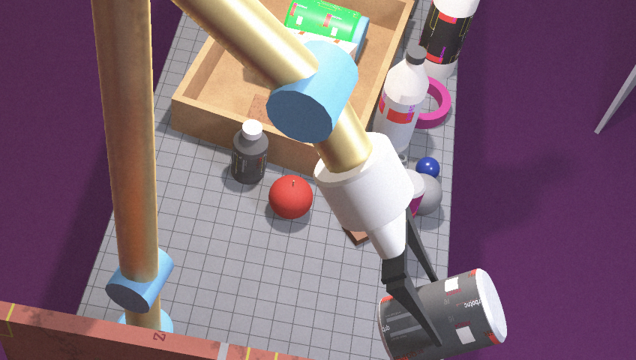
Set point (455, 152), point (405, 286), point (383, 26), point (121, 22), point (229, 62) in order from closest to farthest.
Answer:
point (121, 22), point (405, 286), point (229, 62), point (383, 26), point (455, 152)

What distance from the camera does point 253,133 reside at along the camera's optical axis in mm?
1236

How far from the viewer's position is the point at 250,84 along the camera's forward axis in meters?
1.439

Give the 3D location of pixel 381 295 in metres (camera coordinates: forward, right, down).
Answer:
(1.228, 0.093, 0.170)

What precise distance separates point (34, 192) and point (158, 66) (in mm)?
548

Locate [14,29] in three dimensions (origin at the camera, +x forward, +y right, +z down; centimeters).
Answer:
(246.9, -89.8, -44.5)

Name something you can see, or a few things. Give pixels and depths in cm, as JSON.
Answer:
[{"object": "bottle", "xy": [249, 153], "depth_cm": 125.4}]

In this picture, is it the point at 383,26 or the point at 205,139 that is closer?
the point at 205,139

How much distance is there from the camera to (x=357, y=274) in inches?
48.96

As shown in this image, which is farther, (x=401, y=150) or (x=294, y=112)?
(x=401, y=150)

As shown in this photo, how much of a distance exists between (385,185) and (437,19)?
76.9 cm

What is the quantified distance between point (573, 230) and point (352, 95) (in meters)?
1.102

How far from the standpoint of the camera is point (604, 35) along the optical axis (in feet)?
9.221

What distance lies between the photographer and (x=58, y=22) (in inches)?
98.86

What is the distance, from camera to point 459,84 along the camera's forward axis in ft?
8.467

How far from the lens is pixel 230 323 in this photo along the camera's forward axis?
1.169 m

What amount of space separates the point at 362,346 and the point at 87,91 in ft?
4.832

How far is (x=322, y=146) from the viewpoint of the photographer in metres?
0.698
